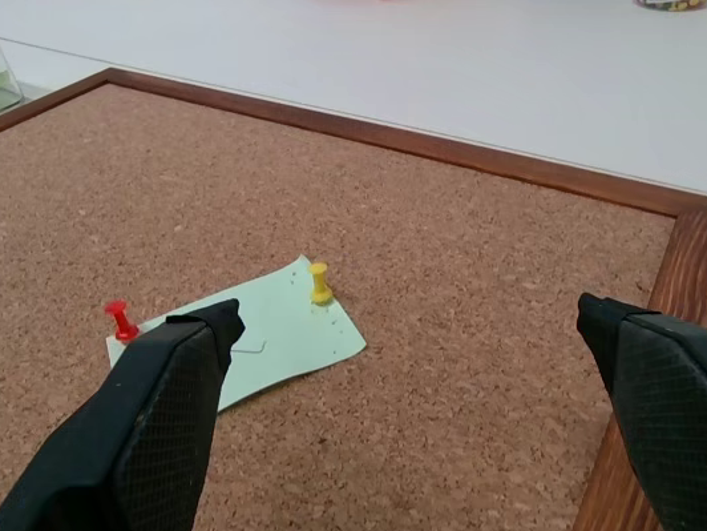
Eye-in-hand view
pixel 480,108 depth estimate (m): 0.303
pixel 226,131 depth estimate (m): 0.288
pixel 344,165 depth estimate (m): 0.251
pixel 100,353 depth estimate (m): 0.173
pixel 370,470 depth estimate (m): 0.134
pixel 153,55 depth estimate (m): 0.417
